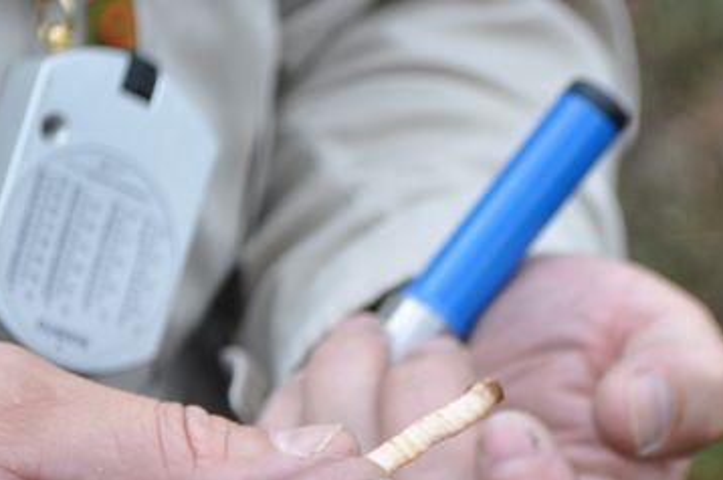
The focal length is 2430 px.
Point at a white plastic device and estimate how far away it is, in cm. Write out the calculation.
Location: (81, 208)
Edges: (49, 357), (118, 51)
Size in pixels = √((118 - 49)² + (357 - 51)²) = 314 px
True size ≈ 6.8 cm
Depth = focal length · true size / size in pixels = 2430 · 6.8 / 314 = 52.6 cm
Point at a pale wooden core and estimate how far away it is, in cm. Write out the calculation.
Location: (437, 426)
Edges: (372, 462), (499, 388)
Size in pixels = √((499 - 372)² + (462 - 388)²) = 147 px
True size ≈ 2.9 cm
Depth = focal length · true size / size in pixels = 2430 · 2.9 / 147 = 47.9 cm
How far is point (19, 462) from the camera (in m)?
0.41
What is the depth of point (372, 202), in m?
0.61
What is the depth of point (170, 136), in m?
0.54
